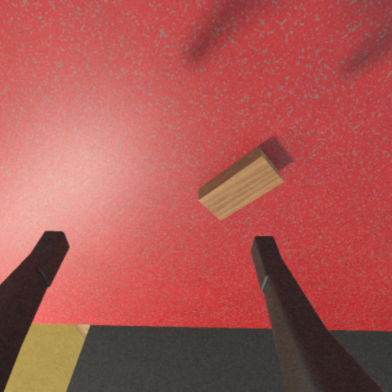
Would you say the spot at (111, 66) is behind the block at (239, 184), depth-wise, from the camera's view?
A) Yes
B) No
B) No

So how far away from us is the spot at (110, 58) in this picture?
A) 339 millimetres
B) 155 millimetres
B) 155 millimetres

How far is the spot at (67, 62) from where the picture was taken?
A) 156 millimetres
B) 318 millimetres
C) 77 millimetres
A) 156 millimetres

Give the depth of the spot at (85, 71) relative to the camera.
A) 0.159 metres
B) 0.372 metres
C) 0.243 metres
A) 0.159 metres

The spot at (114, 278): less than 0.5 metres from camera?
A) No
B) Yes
B) Yes

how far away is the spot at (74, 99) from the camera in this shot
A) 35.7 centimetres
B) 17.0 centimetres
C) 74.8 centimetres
B) 17.0 centimetres

